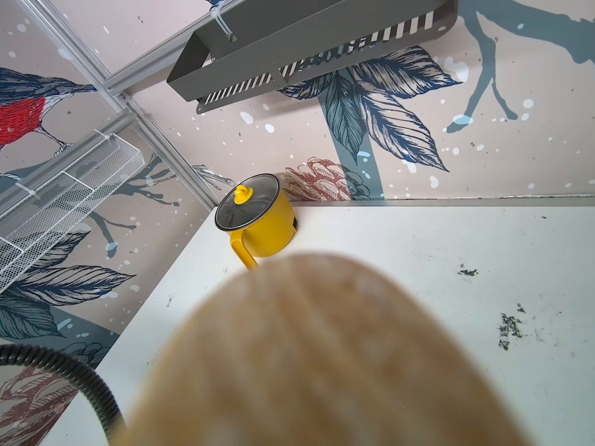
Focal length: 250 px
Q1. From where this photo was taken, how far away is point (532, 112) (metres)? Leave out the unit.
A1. 0.358

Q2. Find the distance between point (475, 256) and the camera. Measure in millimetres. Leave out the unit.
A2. 405

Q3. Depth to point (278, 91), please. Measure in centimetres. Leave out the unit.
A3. 53.2

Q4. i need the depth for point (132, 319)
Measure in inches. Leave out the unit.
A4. 28.2

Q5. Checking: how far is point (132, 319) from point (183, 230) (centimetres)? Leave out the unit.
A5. 28.9

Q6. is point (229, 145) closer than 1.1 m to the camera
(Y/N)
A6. Y

